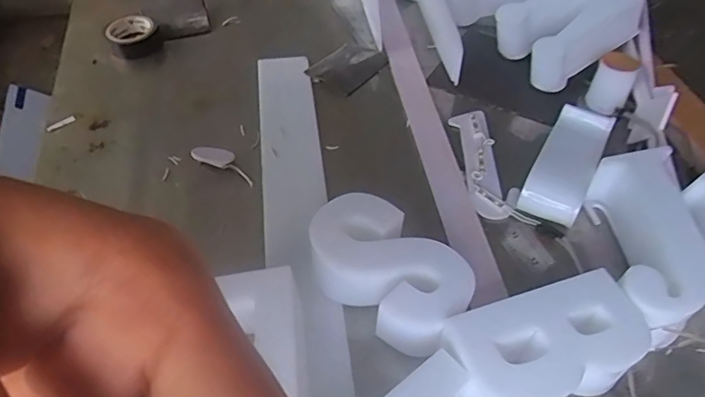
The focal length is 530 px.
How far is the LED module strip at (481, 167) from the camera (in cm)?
44.4
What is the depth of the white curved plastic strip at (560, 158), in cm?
42.2
